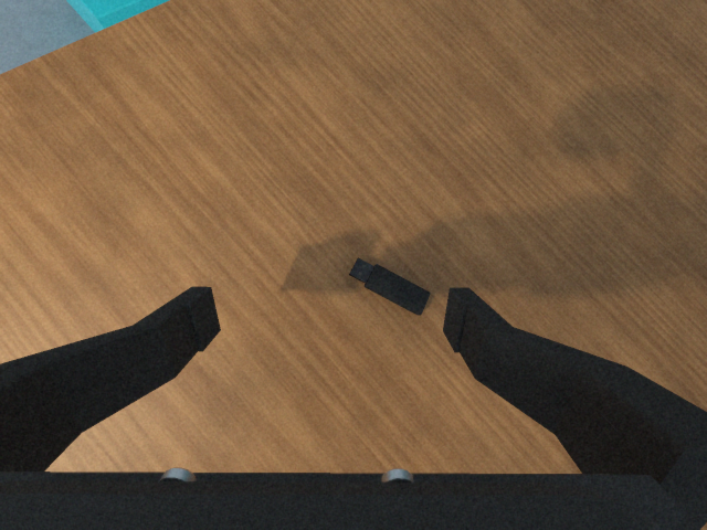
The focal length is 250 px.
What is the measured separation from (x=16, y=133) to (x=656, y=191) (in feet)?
1.538

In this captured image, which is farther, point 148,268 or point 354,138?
point 354,138

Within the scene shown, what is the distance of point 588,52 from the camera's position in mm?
237

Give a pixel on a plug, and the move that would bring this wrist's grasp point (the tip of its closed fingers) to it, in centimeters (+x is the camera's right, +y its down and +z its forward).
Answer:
[391, 286], offset (3.4, -0.7, 4.3)

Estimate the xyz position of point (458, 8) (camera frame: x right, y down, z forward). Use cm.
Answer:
(9.5, -23.1, 22.4)

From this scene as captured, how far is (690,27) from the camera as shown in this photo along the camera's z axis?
0.881ft

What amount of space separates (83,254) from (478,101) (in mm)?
296

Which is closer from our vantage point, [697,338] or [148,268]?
[148,268]

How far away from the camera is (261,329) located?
147 mm

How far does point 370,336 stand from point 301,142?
0.140 m

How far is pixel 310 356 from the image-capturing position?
0.487 ft

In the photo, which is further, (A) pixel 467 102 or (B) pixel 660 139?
(B) pixel 660 139

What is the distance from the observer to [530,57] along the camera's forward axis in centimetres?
22.4

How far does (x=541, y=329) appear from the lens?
173 mm

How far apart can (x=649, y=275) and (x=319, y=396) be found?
10.49 inches

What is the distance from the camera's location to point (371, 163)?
0.590 feet

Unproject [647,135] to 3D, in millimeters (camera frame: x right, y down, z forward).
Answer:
(268, -118, 226)

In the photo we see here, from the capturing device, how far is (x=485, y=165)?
194 mm
